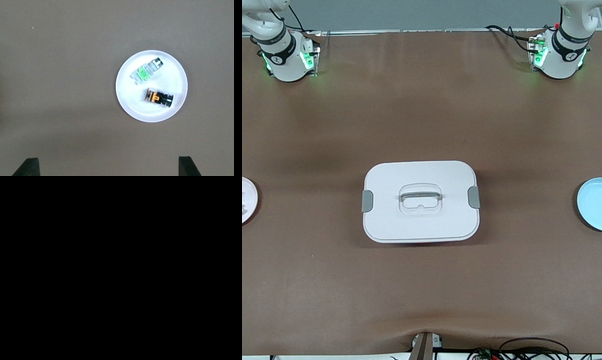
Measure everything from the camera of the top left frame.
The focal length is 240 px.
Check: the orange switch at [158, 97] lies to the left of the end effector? no
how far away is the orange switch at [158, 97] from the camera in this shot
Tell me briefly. Depth: 58.3 cm.
